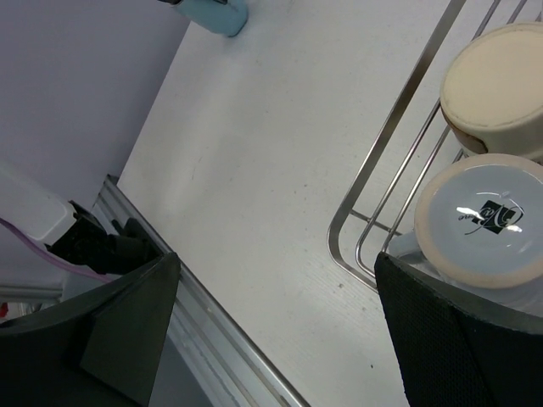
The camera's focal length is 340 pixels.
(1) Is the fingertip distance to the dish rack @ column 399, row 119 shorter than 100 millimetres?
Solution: No.
